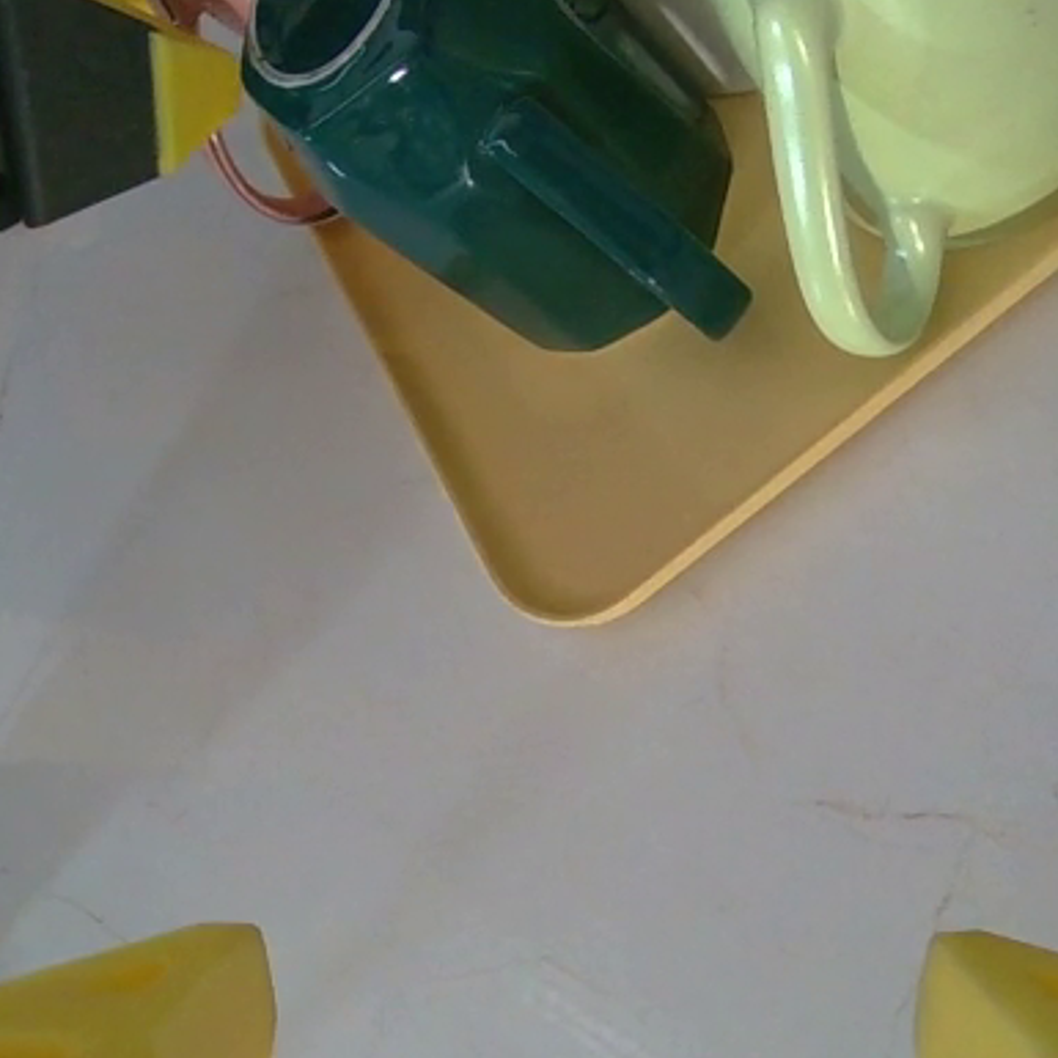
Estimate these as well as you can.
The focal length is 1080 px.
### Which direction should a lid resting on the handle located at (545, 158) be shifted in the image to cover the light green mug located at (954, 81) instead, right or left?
right

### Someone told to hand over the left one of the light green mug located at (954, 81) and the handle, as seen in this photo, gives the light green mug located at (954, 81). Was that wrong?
yes

